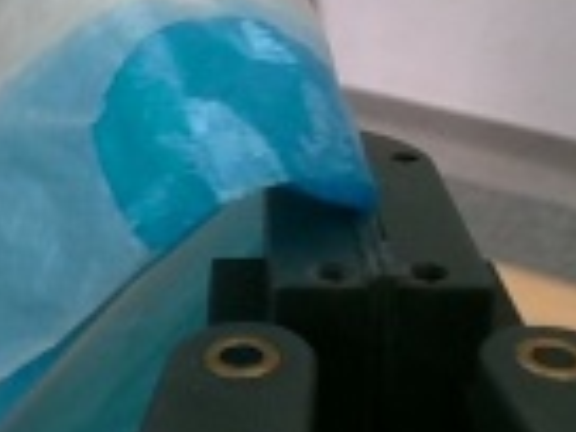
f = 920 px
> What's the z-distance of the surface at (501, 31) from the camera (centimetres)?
179.5
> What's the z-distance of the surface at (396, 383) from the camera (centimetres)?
8.0
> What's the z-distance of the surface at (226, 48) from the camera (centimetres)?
9.6
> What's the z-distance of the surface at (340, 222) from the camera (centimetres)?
9.1
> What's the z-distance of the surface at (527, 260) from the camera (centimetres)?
161.6
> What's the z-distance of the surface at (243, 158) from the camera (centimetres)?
9.3
